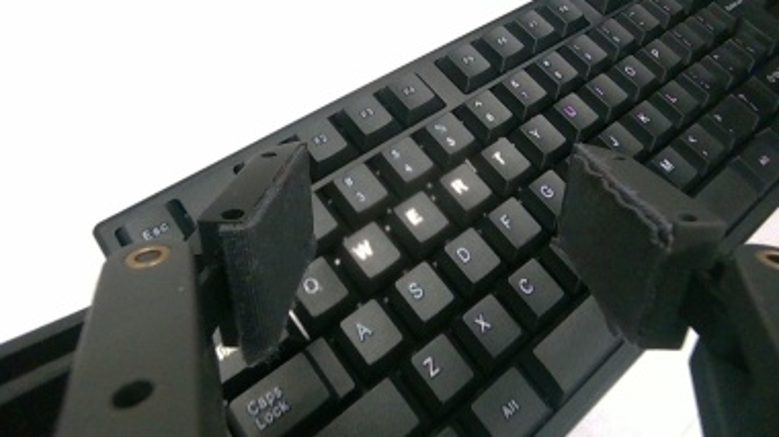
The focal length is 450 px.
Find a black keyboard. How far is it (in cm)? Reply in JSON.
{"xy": [452, 358], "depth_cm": 12.1}
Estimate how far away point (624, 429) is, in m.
0.136
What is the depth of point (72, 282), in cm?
13.6
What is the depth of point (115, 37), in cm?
18.0
